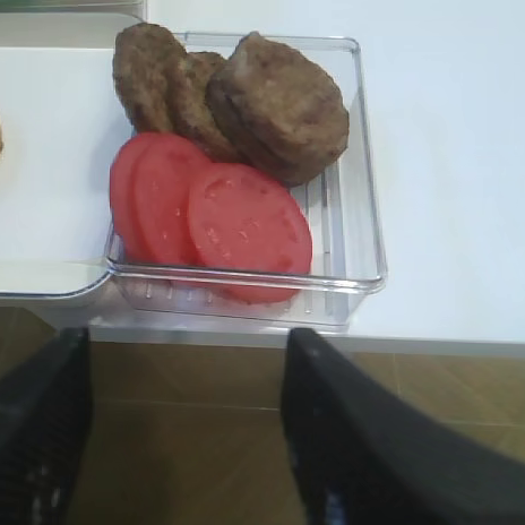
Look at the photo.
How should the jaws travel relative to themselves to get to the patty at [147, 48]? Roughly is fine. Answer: 2 centimeters to the left; 6 centimeters up; 24 centimeters forward.
